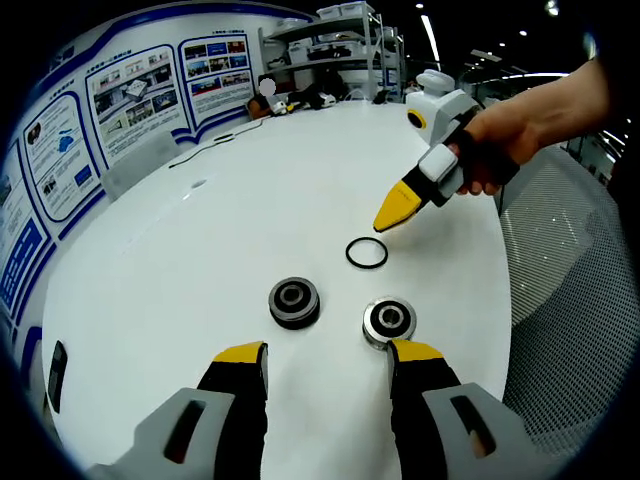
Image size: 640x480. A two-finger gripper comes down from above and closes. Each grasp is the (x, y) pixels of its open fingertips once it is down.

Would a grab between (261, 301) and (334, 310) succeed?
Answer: Yes

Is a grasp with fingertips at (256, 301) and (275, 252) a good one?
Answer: No

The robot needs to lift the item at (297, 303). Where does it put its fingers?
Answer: [[260, 319], [328, 292]]

